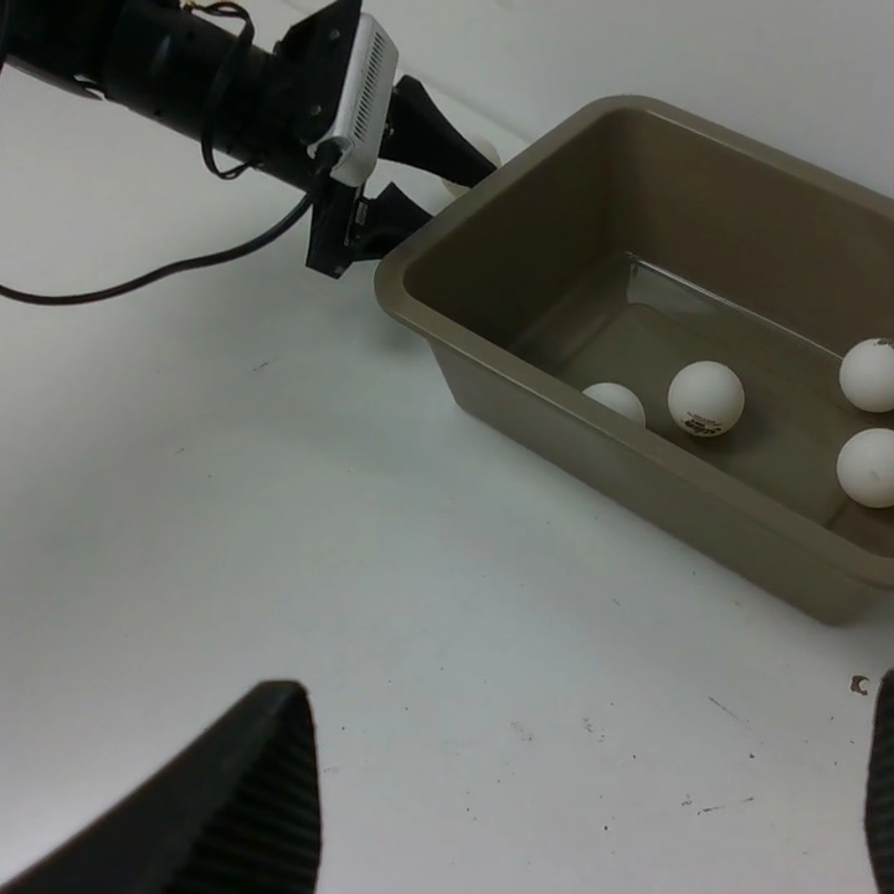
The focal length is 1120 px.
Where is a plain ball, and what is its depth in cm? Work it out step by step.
Pixel: (875, 364)
Edges: (878, 338), (878, 411)
Apparent span = 411 - 338 = 73 px
True span ~ 3.9 cm
Distance = focal length * true span / apparent span = 1120 * 3.9 / 73 = 59.8 cm
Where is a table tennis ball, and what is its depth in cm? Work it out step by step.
Pixel: (704, 389)
Edges: (667, 399), (744, 399)
Apparent span = 744 - 667 = 77 px
True span ~ 4.0 cm
Distance = focal length * true span / apparent span = 1120 * 4.0 / 77 = 58.2 cm
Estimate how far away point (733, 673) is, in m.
0.521
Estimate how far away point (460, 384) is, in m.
0.590
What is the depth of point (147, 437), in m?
0.612
